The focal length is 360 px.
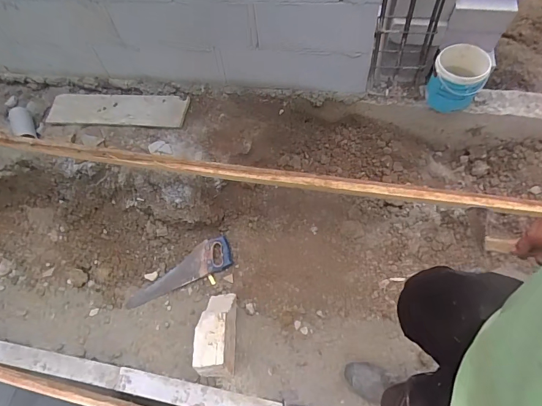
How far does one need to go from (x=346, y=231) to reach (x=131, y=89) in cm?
113.8

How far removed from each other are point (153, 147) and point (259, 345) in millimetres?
859

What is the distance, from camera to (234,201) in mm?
1439

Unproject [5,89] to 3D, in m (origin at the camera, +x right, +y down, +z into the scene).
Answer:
(-1.323, -0.564, 1.675)

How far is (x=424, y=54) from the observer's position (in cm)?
134.2

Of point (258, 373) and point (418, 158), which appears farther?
point (418, 158)

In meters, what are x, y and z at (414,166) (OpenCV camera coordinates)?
(0.593, -0.154, 1.520)

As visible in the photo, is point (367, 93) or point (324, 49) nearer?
point (324, 49)

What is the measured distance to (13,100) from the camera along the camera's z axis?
1.617 meters

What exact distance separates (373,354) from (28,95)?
6.167ft

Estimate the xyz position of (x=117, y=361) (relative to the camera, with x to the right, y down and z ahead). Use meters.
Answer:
(-0.550, 0.561, 1.292)

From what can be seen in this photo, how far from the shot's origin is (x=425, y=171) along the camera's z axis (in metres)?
1.523

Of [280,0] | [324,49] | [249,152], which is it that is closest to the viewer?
[280,0]

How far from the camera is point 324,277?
4.408 ft

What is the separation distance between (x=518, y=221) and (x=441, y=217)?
253mm

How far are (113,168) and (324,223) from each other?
866 millimetres

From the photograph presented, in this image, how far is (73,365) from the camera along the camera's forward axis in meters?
1.295

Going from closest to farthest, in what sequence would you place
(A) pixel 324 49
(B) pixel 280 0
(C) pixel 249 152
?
(B) pixel 280 0, (A) pixel 324 49, (C) pixel 249 152

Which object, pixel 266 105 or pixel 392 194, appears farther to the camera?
pixel 266 105

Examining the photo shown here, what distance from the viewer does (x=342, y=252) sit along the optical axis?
4.451ft

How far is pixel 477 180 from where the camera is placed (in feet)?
4.890

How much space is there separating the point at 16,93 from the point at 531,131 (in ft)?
7.547

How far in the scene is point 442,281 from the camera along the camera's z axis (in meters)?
0.695
